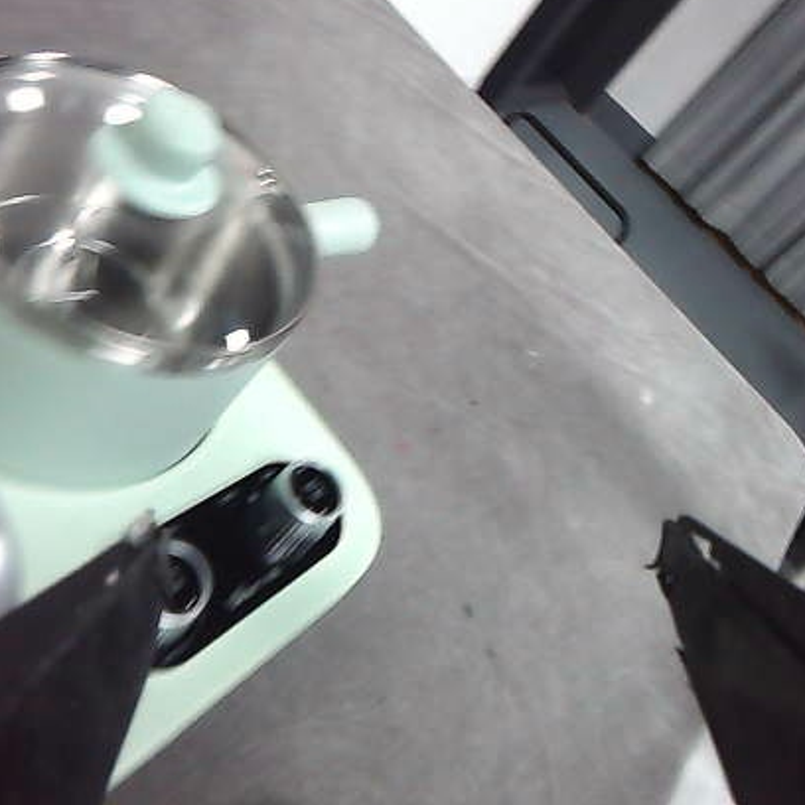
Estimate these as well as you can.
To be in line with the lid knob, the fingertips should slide 9.5 centimetres left.
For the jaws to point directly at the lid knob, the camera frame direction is up.
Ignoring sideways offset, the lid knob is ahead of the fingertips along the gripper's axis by 22.4 centimetres.
